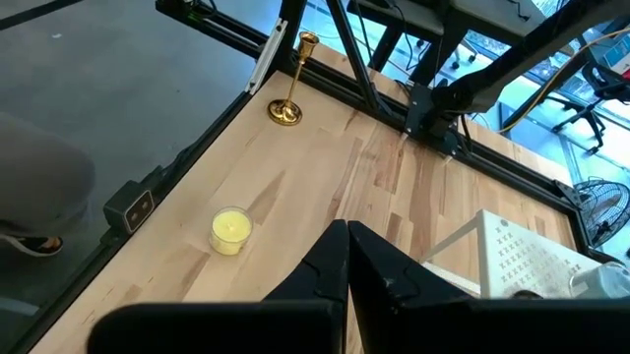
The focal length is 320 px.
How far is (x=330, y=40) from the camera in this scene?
2.261 meters

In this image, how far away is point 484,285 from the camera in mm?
329

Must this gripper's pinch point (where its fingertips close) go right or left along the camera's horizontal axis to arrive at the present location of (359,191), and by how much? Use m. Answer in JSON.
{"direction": "right", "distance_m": 0.057}

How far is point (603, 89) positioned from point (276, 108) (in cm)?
324.5

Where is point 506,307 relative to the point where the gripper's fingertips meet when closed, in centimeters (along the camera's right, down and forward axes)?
(1.0, -0.4, -7.4)

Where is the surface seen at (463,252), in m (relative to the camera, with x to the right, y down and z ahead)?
(0.245, 0.129, 0.547)

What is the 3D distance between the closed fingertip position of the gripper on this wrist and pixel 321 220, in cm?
38.8

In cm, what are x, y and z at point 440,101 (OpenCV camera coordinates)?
(23.8, -15.1, 63.4)

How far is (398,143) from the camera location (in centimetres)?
67.2

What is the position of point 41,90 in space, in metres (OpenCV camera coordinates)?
(-1.279, -0.397, 1.445)

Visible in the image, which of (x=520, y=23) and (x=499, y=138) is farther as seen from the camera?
(x=520, y=23)

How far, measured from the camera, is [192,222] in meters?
0.425

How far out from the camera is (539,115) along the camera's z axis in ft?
9.924

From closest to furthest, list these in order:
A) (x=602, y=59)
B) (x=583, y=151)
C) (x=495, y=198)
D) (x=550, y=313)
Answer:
(x=550, y=313)
(x=495, y=198)
(x=602, y=59)
(x=583, y=151)

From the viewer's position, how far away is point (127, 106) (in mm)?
1544

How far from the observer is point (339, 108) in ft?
2.220

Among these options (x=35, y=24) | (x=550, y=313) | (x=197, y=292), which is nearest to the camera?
(x=550, y=313)

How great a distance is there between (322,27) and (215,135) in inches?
84.20

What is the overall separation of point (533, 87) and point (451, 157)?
10.752 ft

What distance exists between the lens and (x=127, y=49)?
1777 millimetres

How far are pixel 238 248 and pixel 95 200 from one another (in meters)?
1.128

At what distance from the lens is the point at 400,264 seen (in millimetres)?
72

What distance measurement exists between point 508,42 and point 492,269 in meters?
0.925

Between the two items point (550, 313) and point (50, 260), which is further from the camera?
point (50, 260)

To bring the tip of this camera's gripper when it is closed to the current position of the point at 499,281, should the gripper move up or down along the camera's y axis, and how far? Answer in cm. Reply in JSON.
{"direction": "down", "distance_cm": 9.1}

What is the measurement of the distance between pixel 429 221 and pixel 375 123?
241mm

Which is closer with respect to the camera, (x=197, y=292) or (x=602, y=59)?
(x=197, y=292)
